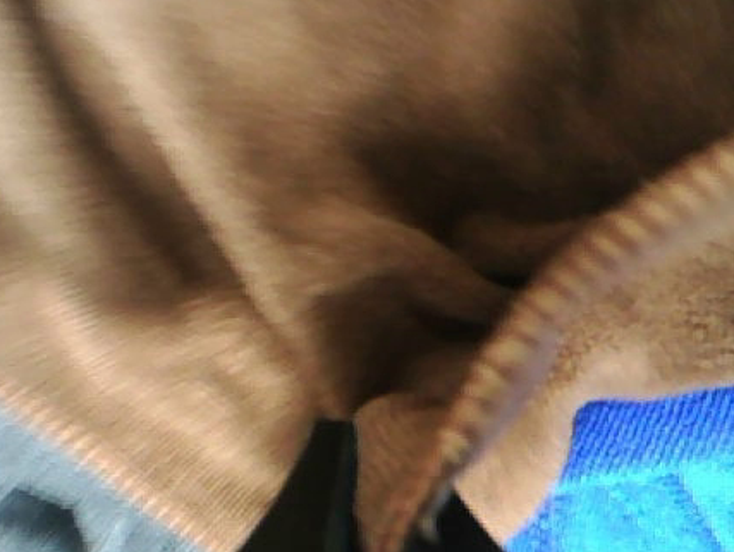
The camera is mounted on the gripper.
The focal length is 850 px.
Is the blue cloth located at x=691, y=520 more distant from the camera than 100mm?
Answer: Yes.
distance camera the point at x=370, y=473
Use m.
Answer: About 0.101m.
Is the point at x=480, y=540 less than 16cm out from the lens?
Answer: Yes.
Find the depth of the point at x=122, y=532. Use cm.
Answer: About 20.2cm.
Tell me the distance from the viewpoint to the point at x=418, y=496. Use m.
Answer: About 0.094m.
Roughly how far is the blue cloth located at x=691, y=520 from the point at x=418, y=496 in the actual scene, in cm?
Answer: About 9.3cm.
